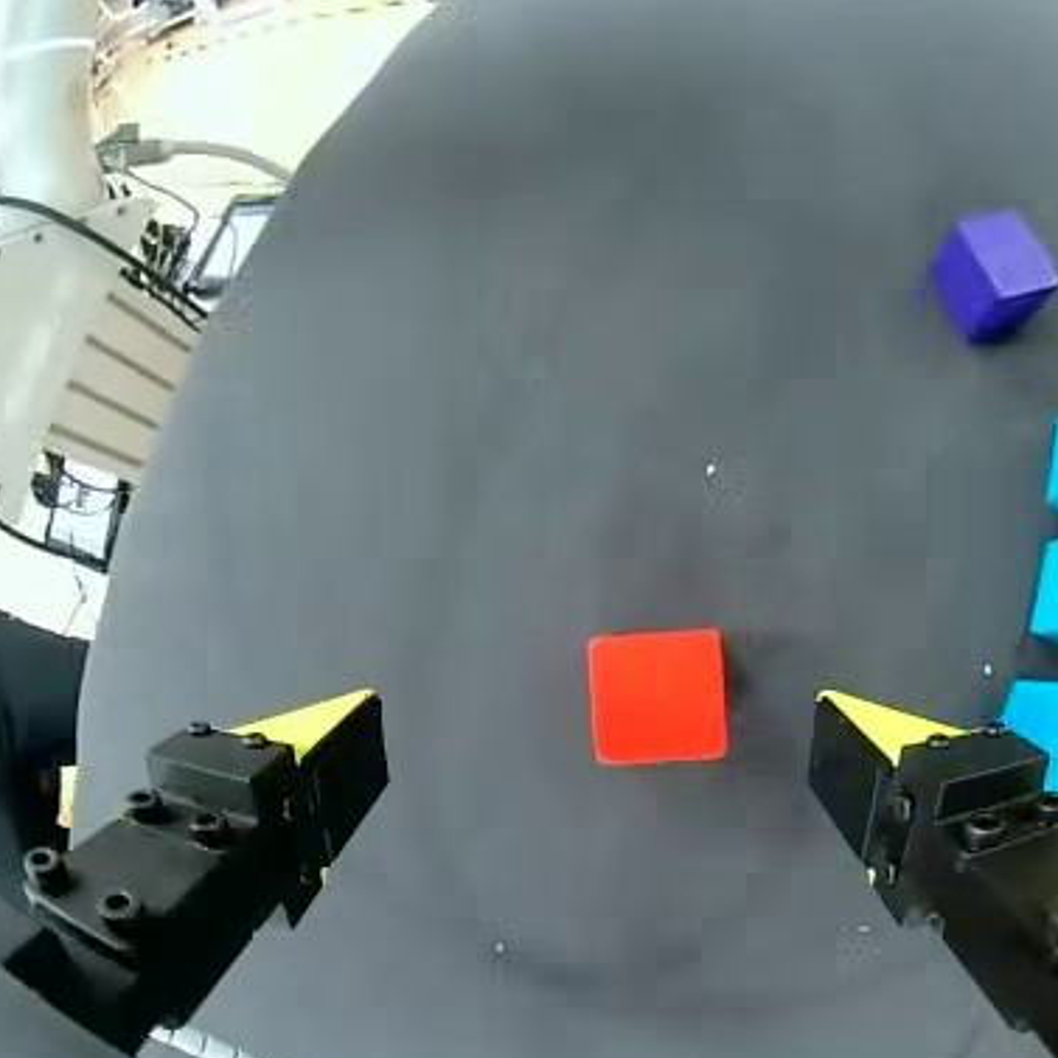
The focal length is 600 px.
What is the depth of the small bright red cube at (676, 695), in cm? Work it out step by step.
True span ≈ 2.9 cm
Opposite edges: (593, 701), (725, 693)
Span in pixels = √((725 - 593)² + (701 - 693)²) = 132 px
Depth = focal length · true span / span in pixels = 600 · 2.9 / 132 = 13.2 cm
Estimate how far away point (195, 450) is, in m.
0.193
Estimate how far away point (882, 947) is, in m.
0.126
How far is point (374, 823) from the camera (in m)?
0.153
